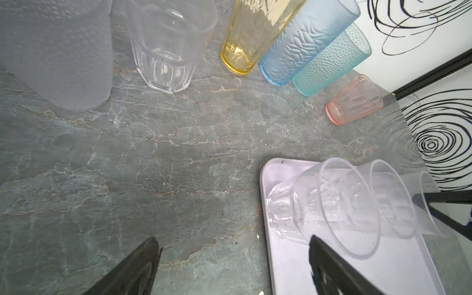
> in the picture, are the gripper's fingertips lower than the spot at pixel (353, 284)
no
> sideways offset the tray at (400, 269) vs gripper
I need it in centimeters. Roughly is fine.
right: 30
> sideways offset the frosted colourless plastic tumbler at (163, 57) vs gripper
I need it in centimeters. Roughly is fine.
left: 7
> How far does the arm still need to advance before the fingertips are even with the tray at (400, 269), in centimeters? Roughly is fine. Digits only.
11
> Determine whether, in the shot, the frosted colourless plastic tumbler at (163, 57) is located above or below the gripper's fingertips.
above
